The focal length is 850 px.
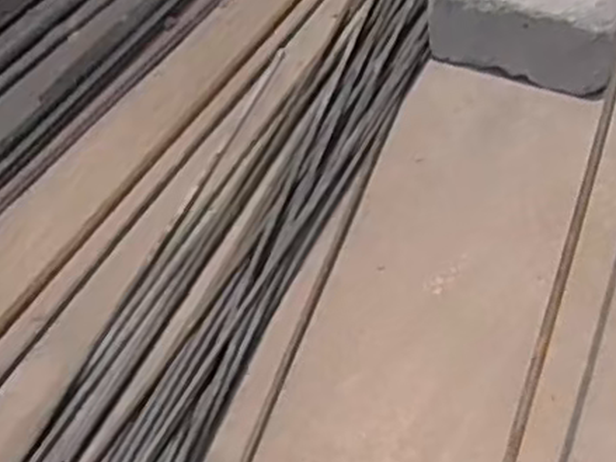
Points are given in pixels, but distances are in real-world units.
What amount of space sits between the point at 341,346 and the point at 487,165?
0.820ft

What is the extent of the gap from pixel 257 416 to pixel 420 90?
41.9cm

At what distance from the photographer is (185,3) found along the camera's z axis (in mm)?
1100

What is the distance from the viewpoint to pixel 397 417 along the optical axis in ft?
2.22

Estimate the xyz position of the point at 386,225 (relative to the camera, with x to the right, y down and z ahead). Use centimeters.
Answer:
(7.7, -0.4, 80.6)

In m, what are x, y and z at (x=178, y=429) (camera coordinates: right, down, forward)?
(-0.103, 0.163, 0.699)

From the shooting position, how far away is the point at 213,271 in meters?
0.80

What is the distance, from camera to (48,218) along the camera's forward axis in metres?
0.87

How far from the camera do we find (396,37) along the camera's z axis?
96.1 centimetres

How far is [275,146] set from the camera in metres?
0.90

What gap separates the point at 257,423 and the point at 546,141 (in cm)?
40.6

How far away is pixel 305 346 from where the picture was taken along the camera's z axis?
734mm

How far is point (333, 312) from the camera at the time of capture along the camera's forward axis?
0.75 meters

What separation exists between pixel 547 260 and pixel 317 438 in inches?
10.33

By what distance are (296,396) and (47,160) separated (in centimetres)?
40.3

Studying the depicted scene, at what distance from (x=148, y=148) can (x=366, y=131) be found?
23.3 centimetres

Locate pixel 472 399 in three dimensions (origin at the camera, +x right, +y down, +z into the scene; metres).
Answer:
(0.136, 0.139, 0.675)

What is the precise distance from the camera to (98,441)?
70.6 centimetres
